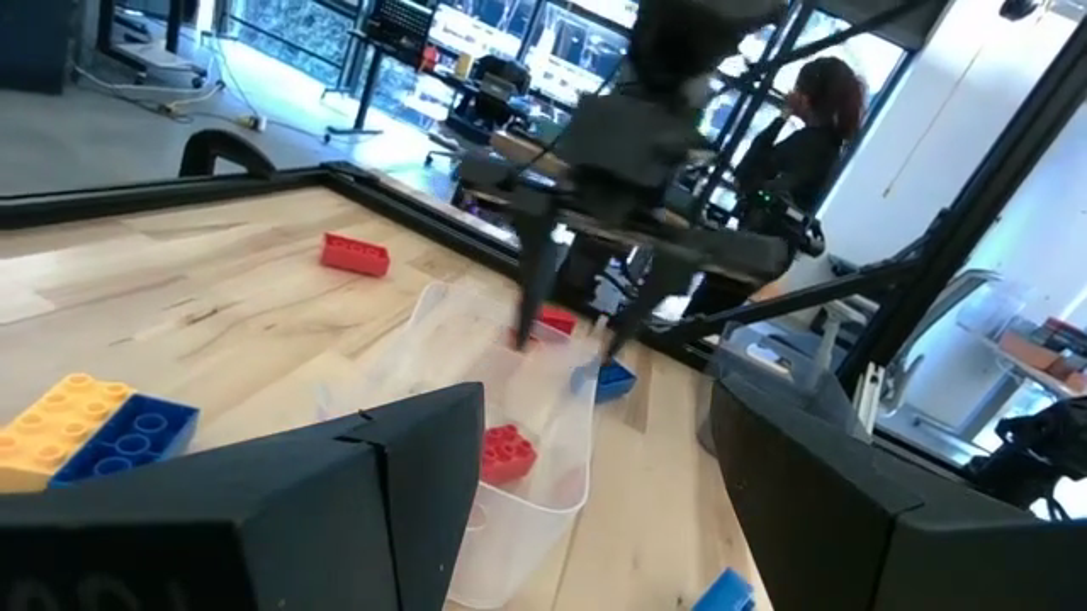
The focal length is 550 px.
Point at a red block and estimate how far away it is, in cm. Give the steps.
Pixel: (352, 255)
Endpoints: (323, 248), (387, 264)
Size in pixels = sqrt((387 - 323)**2 + (264 - 248)**2) = 66 px
Physical size ~ 6.3 cm
Depth = focal length * physical size / size in pixels = 550 * 6.3 / 66 = 52.5 cm
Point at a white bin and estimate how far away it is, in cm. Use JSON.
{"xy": [537, 381], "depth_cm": 50.6}
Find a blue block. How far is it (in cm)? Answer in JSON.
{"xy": [145, 435], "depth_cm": 26.4}
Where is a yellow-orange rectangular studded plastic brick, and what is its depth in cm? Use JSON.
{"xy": [58, 423], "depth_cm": 25.3}
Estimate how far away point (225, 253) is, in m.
0.486
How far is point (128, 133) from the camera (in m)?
2.738
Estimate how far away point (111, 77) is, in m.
3.207
